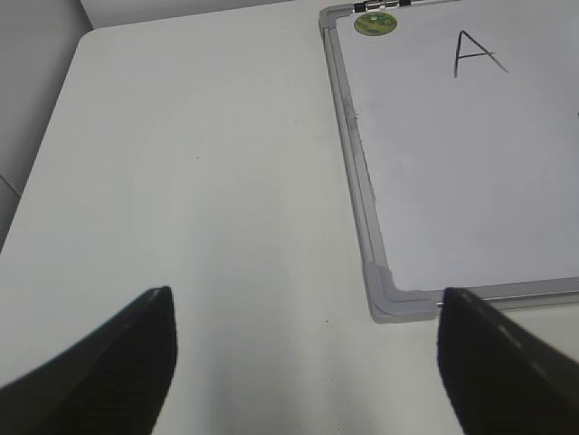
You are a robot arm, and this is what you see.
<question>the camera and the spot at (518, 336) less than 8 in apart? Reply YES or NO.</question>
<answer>YES</answer>
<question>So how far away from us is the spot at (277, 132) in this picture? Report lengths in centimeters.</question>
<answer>49.9 cm</answer>
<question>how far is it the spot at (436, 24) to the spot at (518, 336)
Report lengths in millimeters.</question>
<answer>580 mm</answer>
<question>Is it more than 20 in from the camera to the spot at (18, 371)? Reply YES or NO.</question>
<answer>NO</answer>
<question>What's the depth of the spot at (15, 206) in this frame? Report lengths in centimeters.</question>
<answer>51.0 cm</answer>
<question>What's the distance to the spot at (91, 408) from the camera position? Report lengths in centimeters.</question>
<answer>7.7 cm</answer>
